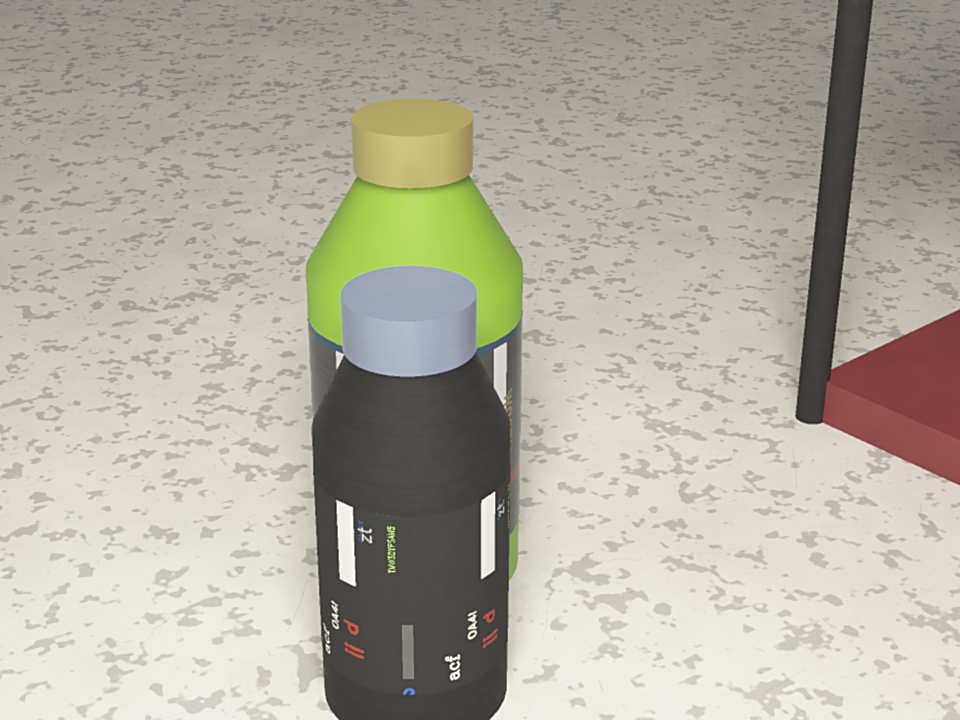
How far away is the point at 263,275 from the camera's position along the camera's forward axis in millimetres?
628

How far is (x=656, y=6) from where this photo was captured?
1006 millimetres

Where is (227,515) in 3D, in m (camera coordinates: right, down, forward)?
(-0.074, 0.046, 0.471)

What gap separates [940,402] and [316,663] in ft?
0.717

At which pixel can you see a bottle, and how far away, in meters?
(412, 506), 0.351 meters

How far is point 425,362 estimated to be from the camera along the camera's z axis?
344mm

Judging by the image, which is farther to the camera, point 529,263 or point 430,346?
point 529,263

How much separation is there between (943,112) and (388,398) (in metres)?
0.550

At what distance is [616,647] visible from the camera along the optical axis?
0.415 metres

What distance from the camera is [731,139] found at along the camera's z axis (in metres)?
0.777

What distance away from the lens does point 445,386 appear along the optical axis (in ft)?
1.145

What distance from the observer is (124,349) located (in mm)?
570

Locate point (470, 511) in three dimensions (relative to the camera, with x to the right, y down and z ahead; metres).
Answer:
(-0.002, 0.034, 0.357)

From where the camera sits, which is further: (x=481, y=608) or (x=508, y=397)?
(x=508, y=397)

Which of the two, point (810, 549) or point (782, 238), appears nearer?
point (810, 549)

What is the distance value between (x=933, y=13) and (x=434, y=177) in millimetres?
693

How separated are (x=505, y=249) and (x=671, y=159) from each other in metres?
0.363

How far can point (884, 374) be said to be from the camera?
521 millimetres
